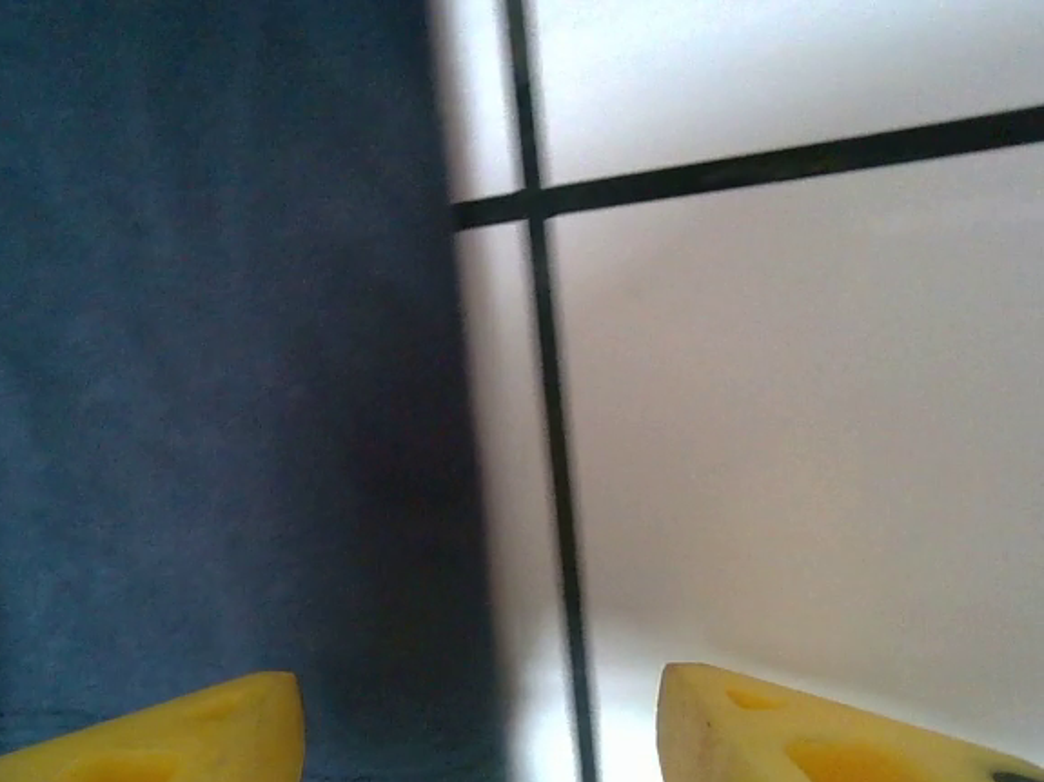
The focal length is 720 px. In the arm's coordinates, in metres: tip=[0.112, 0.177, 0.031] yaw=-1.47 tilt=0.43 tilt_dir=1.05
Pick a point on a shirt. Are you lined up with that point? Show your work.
Shirt: at (155, 363)
Spot straight below the gripper: (527, 630)
Error right in the picture ≈ -0.065 m
Error up in the picture ≈ 0.042 m
Picture right, in the arm's axes = (cos(yaw), sin(yaw)) = (cos(-1.47), sin(-1.47)) = (0.101, -0.995)
Picture up, in the arm's axes = (-sin(yaw), cos(yaw)) = (0.995, 0.101)
Move = error right · picture right + error up · picture up = -0.065 · (0.101, -0.995) + 0.042 · (0.995, 0.101) = (0.035, 0.069) m
New position = tip + move = (0.112, 0.177) + (0.035, 0.069) = (0.147, 0.246) m
Length of the move = √(0.035² + 0.069²) = 0.077 m
Lined up (within 0.02 m)? 0.077 ≥ 0.02, so no
